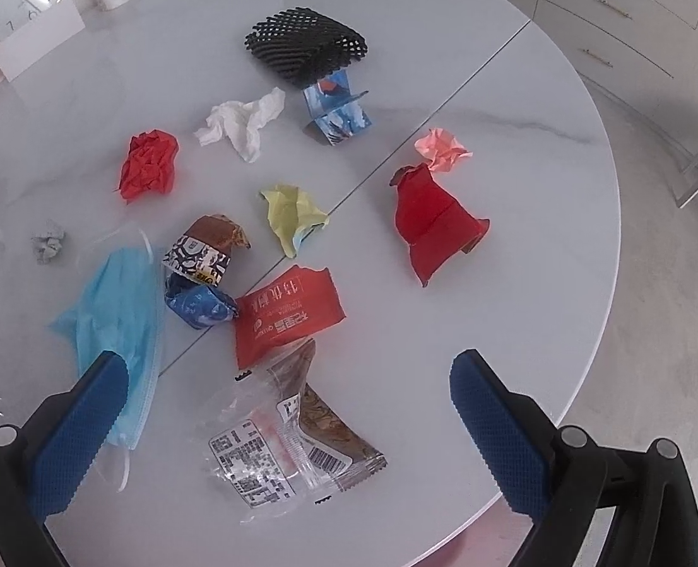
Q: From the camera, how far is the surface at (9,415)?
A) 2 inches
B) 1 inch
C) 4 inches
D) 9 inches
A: D) 9 inches
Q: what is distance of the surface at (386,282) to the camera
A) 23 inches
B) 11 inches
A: B) 11 inches
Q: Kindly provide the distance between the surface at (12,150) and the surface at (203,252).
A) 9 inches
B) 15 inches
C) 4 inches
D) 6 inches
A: B) 15 inches
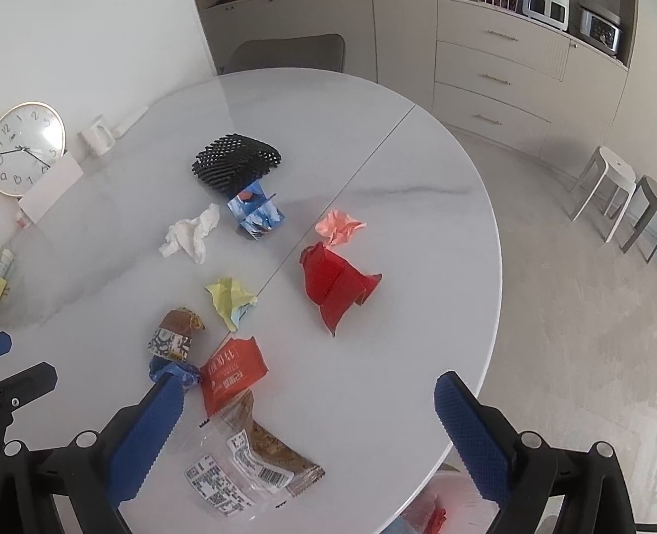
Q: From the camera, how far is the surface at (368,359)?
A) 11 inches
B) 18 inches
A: A) 11 inches
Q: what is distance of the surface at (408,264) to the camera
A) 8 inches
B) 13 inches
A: B) 13 inches
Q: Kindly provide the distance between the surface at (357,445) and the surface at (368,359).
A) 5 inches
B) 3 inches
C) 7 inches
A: B) 3 inches
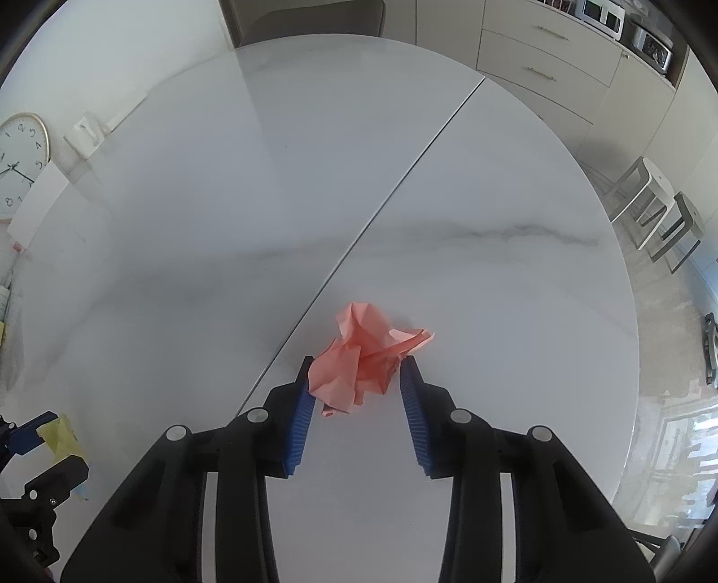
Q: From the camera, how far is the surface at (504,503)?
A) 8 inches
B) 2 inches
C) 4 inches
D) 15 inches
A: C) 4 inches
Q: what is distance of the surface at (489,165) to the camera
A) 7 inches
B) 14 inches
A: A) 7 inches
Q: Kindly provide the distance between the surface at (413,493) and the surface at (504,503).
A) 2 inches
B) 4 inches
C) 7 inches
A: A) 2 inches
